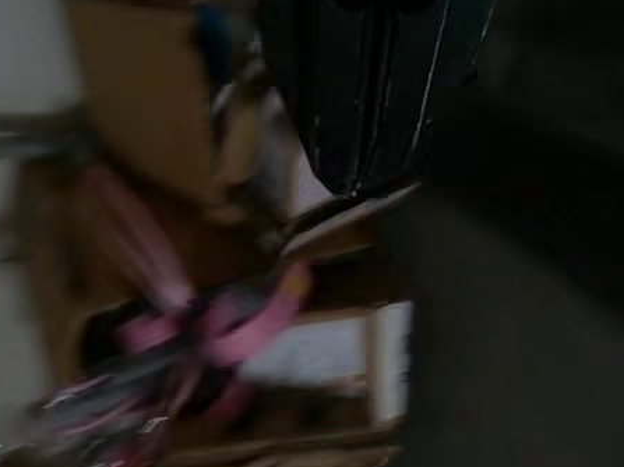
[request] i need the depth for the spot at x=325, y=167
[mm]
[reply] 96 millimeters
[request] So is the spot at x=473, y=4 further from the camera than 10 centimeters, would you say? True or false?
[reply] False
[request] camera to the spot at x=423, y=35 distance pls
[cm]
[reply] 7.6 centimeters
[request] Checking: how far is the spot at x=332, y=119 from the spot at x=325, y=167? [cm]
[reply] 1.2 centimeters
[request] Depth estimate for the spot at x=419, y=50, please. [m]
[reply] 0.078 meters
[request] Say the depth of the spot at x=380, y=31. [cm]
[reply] 7.5 centimeters
